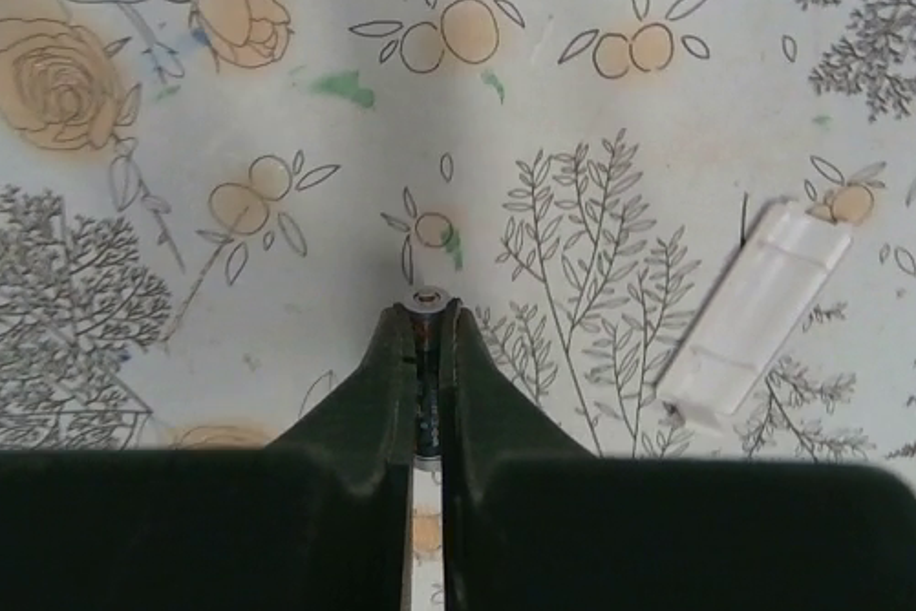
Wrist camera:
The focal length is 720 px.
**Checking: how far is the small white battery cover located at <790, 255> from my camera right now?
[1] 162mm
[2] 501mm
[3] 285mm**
1

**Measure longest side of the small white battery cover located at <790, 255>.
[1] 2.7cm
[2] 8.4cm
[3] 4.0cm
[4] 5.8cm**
4

